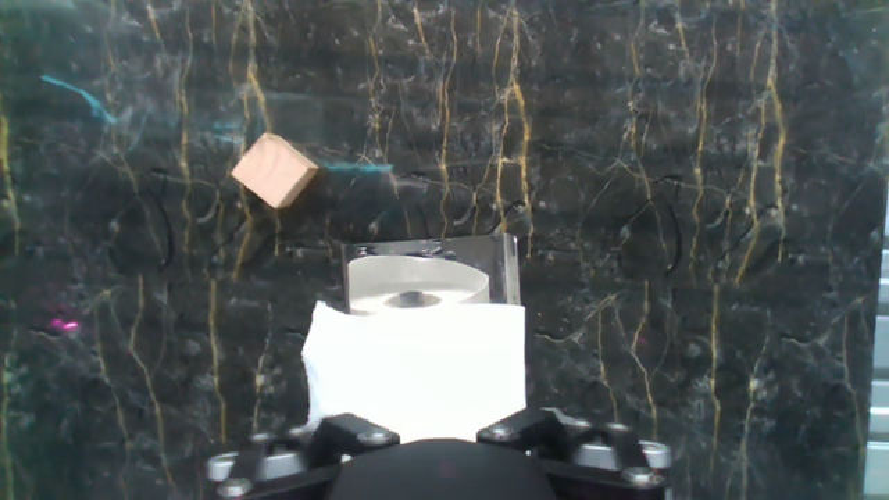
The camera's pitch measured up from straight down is 7°.
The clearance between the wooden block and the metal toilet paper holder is 1.5 inches.
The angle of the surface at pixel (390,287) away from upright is 86°.
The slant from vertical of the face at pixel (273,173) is 87°.
